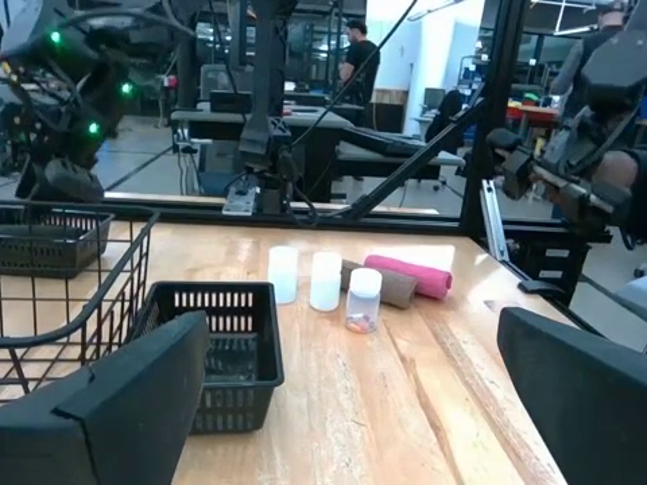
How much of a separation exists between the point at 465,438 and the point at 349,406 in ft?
0.298

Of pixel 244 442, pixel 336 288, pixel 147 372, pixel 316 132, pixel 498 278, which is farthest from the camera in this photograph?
pixel 316 132

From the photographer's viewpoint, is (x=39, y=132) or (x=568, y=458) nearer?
(x=568, y=458)

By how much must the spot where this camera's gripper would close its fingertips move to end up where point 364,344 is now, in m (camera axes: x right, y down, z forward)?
(0.033, 0.082, 0.330)

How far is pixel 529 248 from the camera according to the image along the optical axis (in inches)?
31.94

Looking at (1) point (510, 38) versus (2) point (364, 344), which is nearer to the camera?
(2) point (364, 344)

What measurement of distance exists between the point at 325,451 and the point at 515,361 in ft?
0.793

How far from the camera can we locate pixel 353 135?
1.163m

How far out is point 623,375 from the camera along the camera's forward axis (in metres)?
0.070

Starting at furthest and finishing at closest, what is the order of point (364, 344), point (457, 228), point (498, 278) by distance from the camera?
point (457, 228), point (498, 278), point (364, 344)

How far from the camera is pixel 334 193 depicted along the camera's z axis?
1.168 metres

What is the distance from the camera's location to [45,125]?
0.445m

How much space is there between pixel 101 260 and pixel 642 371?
0.607 metres

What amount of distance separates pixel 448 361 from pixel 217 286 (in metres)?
0.233

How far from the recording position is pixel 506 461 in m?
0.312

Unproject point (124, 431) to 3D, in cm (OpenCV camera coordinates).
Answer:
(-3.1, 3.0, 6.7)

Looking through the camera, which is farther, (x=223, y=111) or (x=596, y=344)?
(x=223, y=111)

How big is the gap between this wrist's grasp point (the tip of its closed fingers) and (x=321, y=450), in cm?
23.4

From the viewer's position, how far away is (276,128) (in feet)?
2.308

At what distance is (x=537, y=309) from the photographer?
544 millimetres

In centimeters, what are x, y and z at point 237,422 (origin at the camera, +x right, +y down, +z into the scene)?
(-6.0, 12.6, 30.2)

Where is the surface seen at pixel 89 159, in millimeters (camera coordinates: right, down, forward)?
(-265, -94, 488)

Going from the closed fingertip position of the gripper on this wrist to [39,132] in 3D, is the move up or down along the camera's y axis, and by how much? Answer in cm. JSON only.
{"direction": "up", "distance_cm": 13.5}

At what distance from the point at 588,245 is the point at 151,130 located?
167.86 inches

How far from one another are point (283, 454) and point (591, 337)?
26.2 centimetres

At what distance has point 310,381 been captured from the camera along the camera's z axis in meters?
0.375

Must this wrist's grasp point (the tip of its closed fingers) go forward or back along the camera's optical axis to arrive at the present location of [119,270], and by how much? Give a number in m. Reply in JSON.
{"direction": "forward", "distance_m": 0.167}
